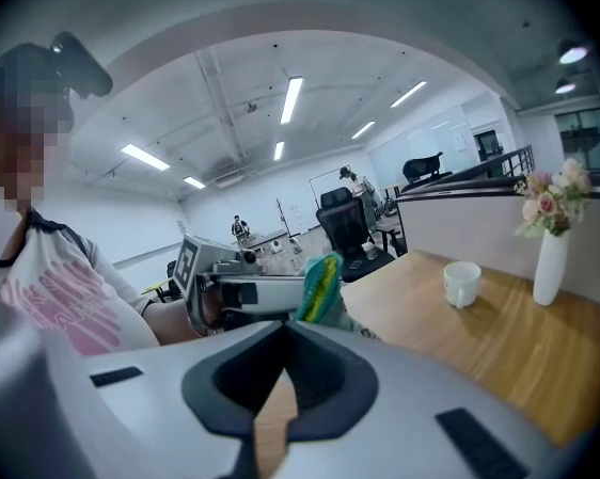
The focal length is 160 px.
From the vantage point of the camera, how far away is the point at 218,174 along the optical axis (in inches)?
177.37

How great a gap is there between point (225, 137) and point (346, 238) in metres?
3.603

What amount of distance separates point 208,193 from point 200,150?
5.607ft

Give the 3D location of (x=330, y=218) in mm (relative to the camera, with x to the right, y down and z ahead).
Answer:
(314, -219, 1646)

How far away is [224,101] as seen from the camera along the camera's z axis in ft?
6.969

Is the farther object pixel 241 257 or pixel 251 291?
pixel 241 257

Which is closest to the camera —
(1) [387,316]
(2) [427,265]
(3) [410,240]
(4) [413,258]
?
(1) [387,316]

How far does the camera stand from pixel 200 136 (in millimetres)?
2758

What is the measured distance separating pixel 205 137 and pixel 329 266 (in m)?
4.162

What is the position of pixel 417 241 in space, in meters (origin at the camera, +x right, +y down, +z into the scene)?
(0.530, 0.008, 0.647)

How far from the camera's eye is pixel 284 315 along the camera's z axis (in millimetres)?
125

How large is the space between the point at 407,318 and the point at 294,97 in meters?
2.977

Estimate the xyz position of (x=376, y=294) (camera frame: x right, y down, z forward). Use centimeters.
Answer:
(25.9, 18.5, 50.7)

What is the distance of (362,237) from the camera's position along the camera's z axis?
1.621 m

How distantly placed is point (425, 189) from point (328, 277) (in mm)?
737

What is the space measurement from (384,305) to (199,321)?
48.8 cm

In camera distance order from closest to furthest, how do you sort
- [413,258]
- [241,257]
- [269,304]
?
1. [269,304]
2. [241,257]
3. [413,258]

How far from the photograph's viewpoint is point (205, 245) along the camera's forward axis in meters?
0.155

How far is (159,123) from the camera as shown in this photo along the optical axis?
1.789m

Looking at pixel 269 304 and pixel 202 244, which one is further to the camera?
pixel 202 244

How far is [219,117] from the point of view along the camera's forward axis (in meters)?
2.452

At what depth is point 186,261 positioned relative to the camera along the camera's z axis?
0.158 meters

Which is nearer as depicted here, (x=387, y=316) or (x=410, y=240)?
(x=387, y=316)
